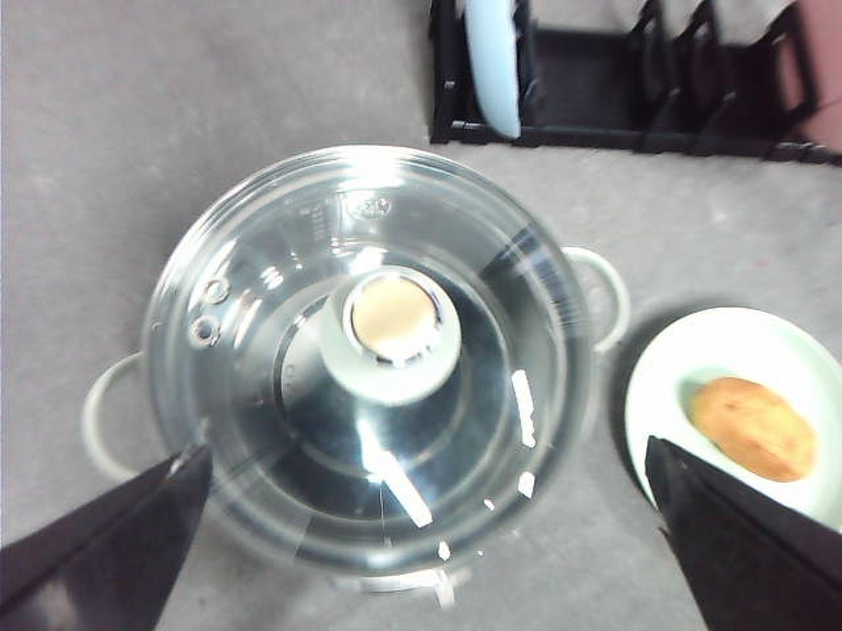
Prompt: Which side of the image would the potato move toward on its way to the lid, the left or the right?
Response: left

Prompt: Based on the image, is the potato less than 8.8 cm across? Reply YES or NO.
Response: YES

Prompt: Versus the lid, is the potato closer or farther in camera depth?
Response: farther

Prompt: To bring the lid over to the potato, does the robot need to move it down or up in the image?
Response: down

